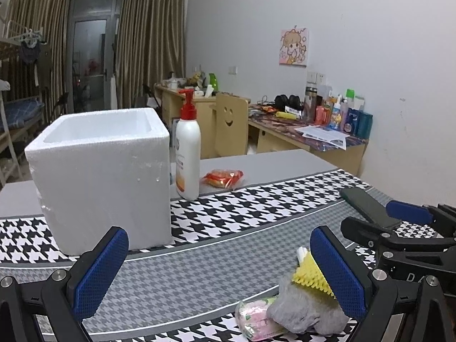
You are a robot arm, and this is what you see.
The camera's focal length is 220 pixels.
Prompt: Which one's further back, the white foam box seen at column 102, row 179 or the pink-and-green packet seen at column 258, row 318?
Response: the white foam box

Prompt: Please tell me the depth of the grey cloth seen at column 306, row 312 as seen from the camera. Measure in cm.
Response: 16.2 centimetres

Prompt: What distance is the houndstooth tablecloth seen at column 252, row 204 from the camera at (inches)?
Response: 16.2 inches

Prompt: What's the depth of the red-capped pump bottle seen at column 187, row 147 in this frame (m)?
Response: 0.366 metres

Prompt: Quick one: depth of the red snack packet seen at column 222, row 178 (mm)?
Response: 454 millimetres

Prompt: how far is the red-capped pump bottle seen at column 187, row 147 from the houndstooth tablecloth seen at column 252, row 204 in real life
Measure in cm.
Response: 16.3 centimetres

